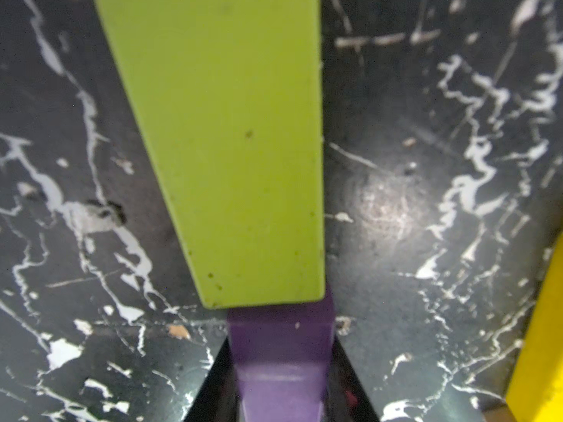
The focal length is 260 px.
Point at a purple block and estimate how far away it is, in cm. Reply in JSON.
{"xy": [281, 346], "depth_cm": 7.2}
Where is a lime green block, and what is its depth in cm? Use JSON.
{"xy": [229, 137], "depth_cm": 4.2}
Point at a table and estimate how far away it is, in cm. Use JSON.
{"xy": [426, 178], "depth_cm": 6.1}
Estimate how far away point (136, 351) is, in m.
0.100
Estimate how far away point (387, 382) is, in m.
0.109
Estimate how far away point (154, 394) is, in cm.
11.8
